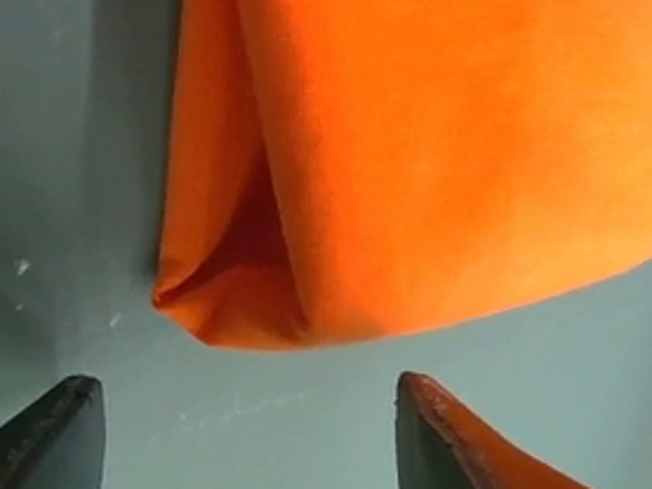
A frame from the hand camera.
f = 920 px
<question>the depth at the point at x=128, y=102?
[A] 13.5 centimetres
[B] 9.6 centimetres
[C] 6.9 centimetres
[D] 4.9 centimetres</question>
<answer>A</answer>
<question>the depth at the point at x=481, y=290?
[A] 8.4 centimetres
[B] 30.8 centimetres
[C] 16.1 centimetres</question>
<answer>C</answer>
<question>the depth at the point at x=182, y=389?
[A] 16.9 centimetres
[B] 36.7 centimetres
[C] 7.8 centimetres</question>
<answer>A</answer>
